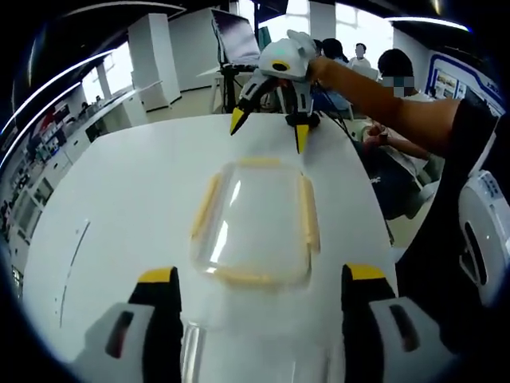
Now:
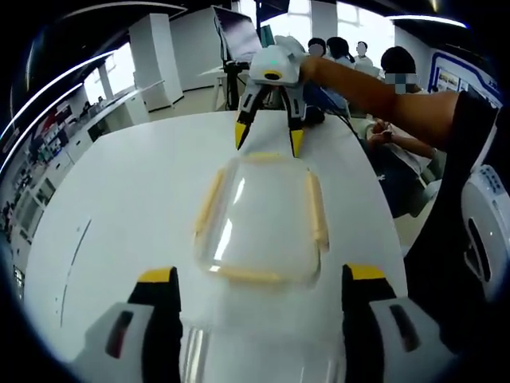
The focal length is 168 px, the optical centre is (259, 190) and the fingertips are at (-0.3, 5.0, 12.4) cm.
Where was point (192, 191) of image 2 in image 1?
[189, 194]
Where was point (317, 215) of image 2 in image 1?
[309, 218]
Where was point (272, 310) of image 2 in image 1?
[266, 310]
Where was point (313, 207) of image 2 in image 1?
[305, 211]
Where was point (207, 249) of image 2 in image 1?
[203, 251]
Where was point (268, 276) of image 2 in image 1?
[260, 277]
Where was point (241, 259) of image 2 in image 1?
[237, 261]
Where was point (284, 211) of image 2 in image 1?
[277, 215]
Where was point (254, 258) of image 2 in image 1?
[249, 260]
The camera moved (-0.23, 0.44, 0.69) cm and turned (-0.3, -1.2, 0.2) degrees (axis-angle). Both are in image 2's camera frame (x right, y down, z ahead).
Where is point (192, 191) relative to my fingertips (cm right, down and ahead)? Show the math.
In image 1: (189, 194)
Lens distortion: small
Corrected for the turn = (189, 194) rotated by (0.3, 1.2, -0.2) degrees = (193, 193)
Disparity in y = 193 - 191 = 2 px, too small to triangulate
Depth by eye ~ 25.7 cm
Right of the camera ~ -10.8 cm
Down from the camera ~ 0.1 cm
From the fingertips = (right, down, depth) - fingertips = (-10.8, 0.1, 25.7) - (-0.3, 5.0, 12.4) = (-10.5, -4.9, 13.3) cm
Between the fingers? no
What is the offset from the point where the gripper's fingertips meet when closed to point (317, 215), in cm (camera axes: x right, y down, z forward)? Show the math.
In image 1: (309, 218)
Lens distortion: small
Corrected for the turn = (309, 218) rotated by (0.3, 1.2, -0.2) degrees = (313, 217)
Disparity in x = 313 - 317 = -4 px, too small to triangulate
Depth by eye ~ 20.4 cm
Right of the camera ~ 7.4 cm
Down from the camera ~ 3.1 cm
From the fingertips = (right, down, depth) - fingertips = (7.4, 3.1, 20.4) - (-0.3, 5.0, 12.4) = (7.7, -1.9, 8.0) cm
Between the fingers? no
